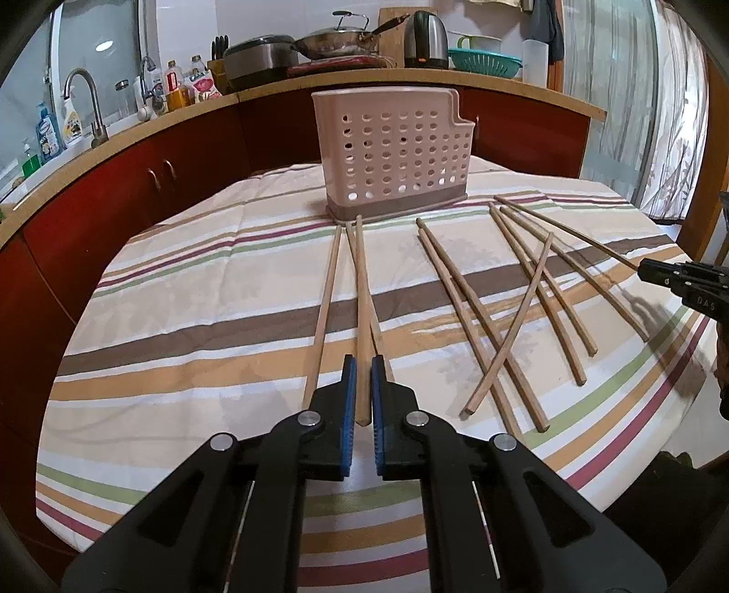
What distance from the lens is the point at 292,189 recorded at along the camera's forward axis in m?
0.418

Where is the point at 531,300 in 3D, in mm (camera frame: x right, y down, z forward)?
(143, 5, 211)

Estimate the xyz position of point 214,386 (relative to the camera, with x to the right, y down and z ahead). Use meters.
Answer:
(-0.104, 0.064, 0.168)

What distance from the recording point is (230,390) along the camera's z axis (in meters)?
0.166

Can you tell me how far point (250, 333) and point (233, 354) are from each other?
2.2 centimetres

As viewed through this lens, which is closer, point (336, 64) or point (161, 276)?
point (161, 276)

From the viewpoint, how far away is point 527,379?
0.524 feet

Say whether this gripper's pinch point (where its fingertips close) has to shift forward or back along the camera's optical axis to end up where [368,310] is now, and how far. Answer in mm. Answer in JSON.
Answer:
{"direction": "forward", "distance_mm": 71}

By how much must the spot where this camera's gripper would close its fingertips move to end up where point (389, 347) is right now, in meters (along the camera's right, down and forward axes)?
(0.017, 0.001, 0.057)

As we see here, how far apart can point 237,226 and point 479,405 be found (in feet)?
1.077

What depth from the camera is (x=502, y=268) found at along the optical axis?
241 mm

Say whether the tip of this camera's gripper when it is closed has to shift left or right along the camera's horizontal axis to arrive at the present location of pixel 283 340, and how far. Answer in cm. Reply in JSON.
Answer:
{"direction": "left", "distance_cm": 5.8}

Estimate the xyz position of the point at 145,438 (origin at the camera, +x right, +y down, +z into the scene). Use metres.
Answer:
(-0.155, 0.101, 0.133)

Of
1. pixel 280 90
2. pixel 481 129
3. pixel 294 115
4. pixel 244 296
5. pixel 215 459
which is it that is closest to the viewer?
pixel 215 459

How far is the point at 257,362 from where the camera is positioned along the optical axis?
0.183m

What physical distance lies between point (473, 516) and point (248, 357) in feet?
0.585

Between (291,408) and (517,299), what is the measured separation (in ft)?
0.635

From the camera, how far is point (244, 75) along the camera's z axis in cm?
73.9

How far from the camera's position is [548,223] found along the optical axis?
302mm

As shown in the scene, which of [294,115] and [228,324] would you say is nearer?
[228,324]

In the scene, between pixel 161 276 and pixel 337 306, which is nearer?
pixel 337 306

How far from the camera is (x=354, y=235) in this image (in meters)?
0.287

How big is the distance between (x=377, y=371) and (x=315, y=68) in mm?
980

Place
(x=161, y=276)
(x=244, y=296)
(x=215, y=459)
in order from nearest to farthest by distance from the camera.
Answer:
(x=215, y=459)
(x=244, y=296)
(x=161, y=276)

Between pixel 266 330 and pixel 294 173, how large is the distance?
39.9 centimetres

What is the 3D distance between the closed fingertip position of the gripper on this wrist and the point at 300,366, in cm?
6.6

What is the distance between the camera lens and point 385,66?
83.5 centimetres
